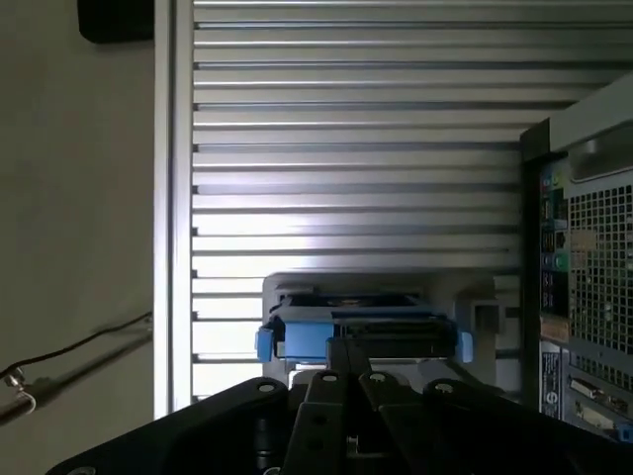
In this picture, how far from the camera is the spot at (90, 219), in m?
It's about 1.164 m away.
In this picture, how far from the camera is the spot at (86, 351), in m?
It's about 1.155 m away.
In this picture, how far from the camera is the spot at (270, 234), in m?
It's about 0.370 m away.
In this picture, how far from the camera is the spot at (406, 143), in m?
It's about 0.372 m away.
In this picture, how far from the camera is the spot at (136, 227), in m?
It's about 1.162 m away.
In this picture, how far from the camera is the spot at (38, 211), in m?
It's about 1.168 m away.
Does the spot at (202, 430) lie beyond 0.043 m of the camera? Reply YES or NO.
YES
